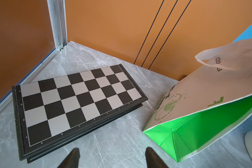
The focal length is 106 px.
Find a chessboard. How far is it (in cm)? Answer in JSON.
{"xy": [76, 101], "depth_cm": 26.1}
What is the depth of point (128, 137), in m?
0.281
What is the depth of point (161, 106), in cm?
30.2
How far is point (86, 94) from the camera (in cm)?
28.1
